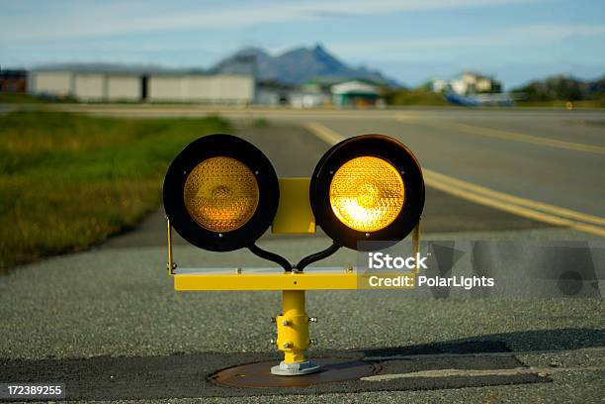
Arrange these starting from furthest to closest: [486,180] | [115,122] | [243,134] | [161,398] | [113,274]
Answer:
[115,122] → [243,134] → [486,180] → [113,274] → [161,398]

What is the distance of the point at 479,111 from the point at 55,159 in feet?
156

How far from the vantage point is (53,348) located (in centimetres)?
650

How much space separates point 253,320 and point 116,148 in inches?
1215

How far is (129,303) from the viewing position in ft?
26.8

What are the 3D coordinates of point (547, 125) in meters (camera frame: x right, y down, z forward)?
(10.03, -3.14, 45.25)

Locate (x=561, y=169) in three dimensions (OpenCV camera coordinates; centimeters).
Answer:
(526, -65, 2236)

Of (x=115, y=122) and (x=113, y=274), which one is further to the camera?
(x=115, y=122)

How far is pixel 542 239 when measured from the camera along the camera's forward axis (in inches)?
431

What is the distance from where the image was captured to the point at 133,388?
17.3ft

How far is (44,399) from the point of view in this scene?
5113 millimetres

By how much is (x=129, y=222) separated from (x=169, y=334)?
757 cm

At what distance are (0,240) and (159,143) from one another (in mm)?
23917

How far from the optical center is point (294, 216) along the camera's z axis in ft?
17.2

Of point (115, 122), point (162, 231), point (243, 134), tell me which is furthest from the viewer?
point (115, 122)

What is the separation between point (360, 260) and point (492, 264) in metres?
3.59

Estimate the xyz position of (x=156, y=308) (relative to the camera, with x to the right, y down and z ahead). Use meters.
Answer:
(-1.04, 0.76, 7.88)

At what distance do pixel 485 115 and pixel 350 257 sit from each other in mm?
55541

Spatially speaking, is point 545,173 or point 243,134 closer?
point 545,173

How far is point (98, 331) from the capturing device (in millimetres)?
7016

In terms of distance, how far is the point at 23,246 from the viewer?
1185 cm

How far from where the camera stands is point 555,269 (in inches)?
335

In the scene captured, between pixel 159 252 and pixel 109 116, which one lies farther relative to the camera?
pixel 109 116
